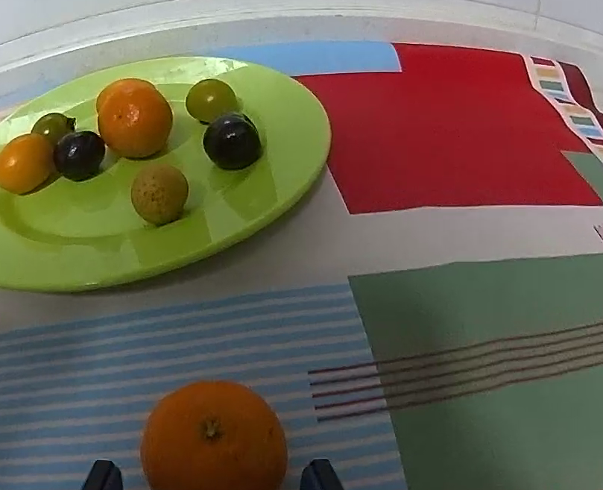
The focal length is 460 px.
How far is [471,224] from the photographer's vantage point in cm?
21.6

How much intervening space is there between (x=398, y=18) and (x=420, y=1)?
0.101 feet

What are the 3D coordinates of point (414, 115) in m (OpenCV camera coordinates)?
(0.075, -0.085, 0.286)

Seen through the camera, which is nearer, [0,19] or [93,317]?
[93,317]

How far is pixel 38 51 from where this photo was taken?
0.951ft

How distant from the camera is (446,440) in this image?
0.455 feet

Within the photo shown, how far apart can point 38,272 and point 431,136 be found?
0.746 feet

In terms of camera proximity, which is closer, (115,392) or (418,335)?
(115,392)

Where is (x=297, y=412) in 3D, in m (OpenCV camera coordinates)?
(-0.001, 0.055, 0.144)

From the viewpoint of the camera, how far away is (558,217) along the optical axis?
0.229 metres

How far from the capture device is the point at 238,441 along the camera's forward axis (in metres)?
0.105

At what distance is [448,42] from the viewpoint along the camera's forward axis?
0.346 metres

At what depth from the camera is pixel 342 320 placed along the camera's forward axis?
0.172 meters

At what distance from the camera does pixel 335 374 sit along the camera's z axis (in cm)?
15.5

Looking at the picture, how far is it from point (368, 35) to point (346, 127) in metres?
0.118

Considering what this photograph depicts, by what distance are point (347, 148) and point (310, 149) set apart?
0.042 meters

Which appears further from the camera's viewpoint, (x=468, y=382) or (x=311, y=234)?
(x=311, y=234)
